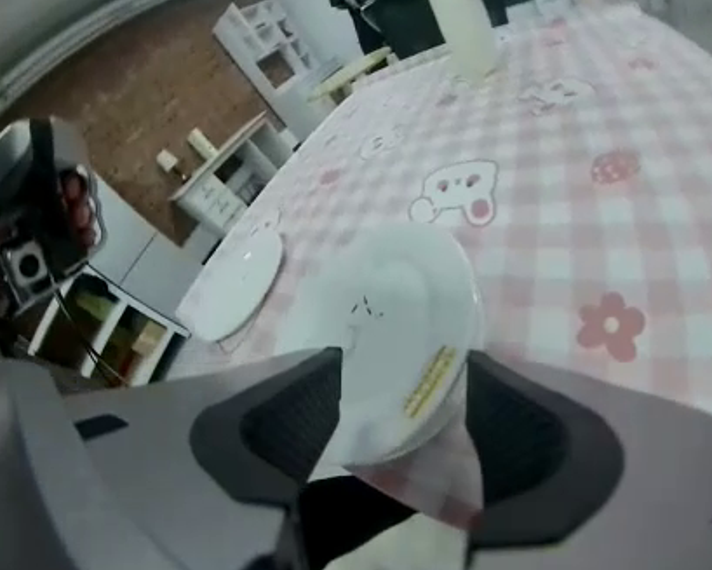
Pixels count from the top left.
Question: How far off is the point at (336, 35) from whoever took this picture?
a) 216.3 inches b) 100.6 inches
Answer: b

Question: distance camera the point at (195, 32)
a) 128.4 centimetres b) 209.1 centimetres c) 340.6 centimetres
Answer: b

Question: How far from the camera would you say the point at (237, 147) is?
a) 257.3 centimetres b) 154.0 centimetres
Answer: a

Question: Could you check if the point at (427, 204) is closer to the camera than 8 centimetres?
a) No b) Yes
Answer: a

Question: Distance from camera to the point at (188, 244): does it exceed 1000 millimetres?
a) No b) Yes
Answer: b

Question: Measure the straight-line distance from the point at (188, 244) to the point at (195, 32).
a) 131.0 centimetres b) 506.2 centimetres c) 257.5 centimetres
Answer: c

